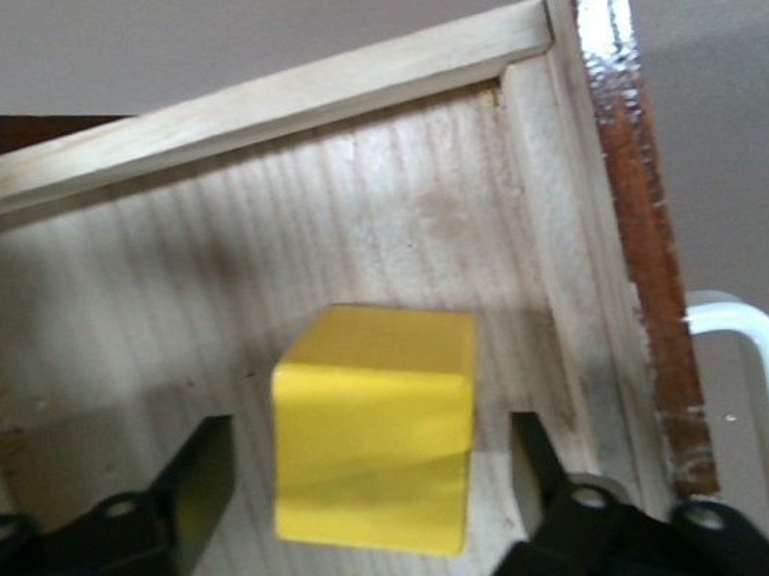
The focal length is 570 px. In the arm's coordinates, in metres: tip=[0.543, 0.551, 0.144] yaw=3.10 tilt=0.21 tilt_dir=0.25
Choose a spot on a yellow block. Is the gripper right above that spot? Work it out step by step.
Yellow block: at (371, 445)
Where the gripper would land: (372, 432)
Gap right in the picture ≈ 0.006 m
Gap up in the picture ≈ 0.011 m (measured in the arm's xy plane; from this camera angle, the point appears below the landing spot)
Picture right, in the arm's axes = (cos(yaw), sin(yaw)) = (cos(3.10), sin(3.10)) = (-0.999, 0.042)
Picture up, in the arm's axes = (-sin(yaw), cos(yaw)) = (-0.042, -0.999)
Move = gap right × picture right + gap up × picture up = 0.006 × (-0.999, 0.042) + 0.011 × (-0.042, -0.999) = (-0.006, -0.011) m
Target = tip + move = (0.543, 0.551) + (-0.006, -0.011) = (0.537, 0.540) m
Distance to move = √((-0.006)² + (-0.011)²) = 0.013 m
Lined up (within 0.02 m)? 0.013 < 0.02, so yes
